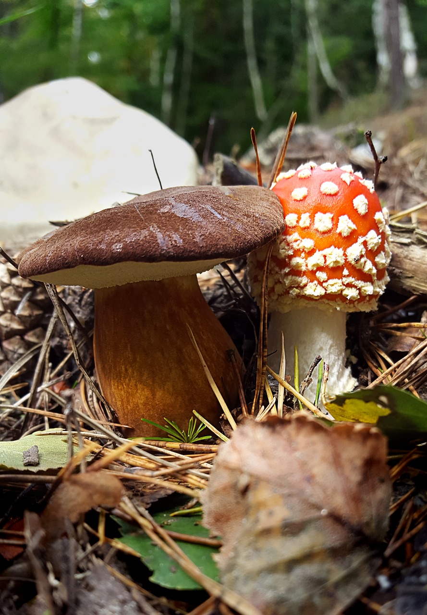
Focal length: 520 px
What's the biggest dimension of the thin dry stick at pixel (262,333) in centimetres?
6.5 cm, roughly.
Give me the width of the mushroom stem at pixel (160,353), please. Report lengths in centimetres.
Around 4.8 cm across.
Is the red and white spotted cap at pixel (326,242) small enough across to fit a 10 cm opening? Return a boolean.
True
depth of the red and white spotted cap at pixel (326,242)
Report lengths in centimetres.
18.2 cm from the camera.
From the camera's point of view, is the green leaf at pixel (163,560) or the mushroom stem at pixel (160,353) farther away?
The mushroom stem lies farther out.
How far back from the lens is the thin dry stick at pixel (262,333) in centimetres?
Its depth is about 19.6 cm.
